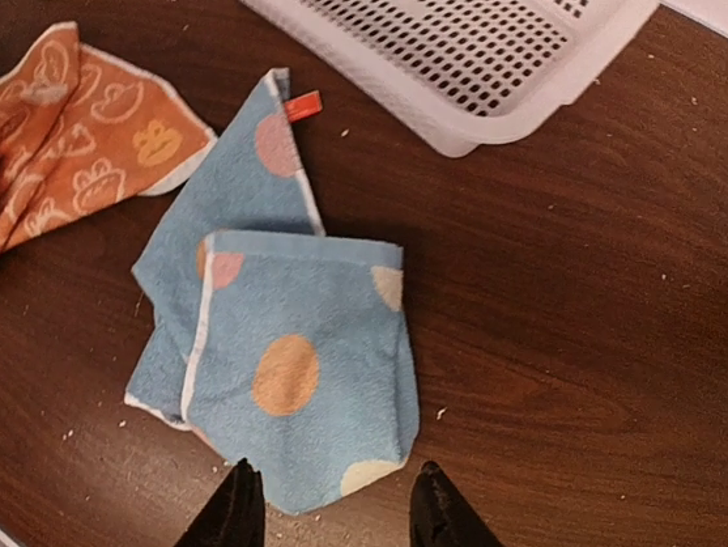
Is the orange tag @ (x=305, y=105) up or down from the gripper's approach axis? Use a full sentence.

In the gripper's frame, pointing straight at the orange tag @ (x=305, y=105) requires the gripper to move up.

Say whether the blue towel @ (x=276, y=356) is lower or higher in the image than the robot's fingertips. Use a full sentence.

The blue towel @ (x=276, y=356) is higher in the image.

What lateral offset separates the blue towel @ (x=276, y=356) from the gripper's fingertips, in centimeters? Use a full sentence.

In the left-right direction, the blue towel @ (x=276, y=356) is displaced from the claw by 3.1 cm left.

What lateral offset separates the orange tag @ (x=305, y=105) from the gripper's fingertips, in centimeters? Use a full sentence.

In the left-right direction, the orange tag @ (x=305, y=105) is displaced from the claw by 2.0 cm left.

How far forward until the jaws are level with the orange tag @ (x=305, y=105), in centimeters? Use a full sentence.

The remaining forward travel before the fingers are even with the orange tag @ (x=305, y=105) is 27.0 cm.

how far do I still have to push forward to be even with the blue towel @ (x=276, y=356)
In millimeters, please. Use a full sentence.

The approach-axis offset between the TCP and the blue towel @ (x=276, y=356) is 136 mm.

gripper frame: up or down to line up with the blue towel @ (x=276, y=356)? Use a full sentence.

To aim directly at the blue towel @ (x=276, y=356), the end effector must shift, in its own frame, down.

